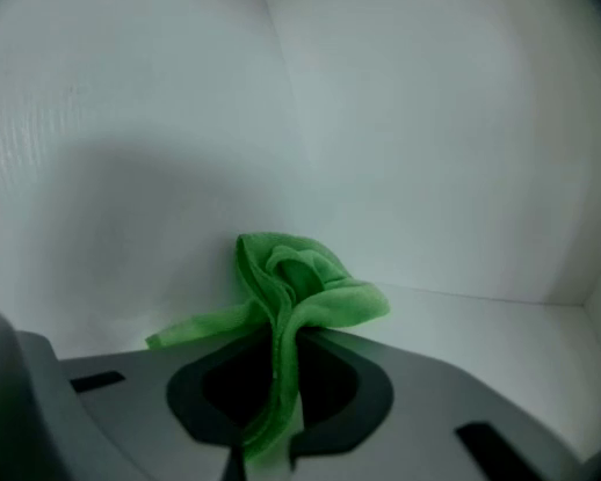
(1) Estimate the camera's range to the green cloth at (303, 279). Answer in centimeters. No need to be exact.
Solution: 11
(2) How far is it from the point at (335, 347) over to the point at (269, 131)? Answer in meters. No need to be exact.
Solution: 0.14
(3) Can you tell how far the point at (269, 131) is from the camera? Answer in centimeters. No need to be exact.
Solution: 11
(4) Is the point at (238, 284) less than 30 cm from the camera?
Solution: Yes.
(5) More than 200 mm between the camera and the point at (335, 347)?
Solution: No.
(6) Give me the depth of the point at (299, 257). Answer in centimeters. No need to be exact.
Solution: 11
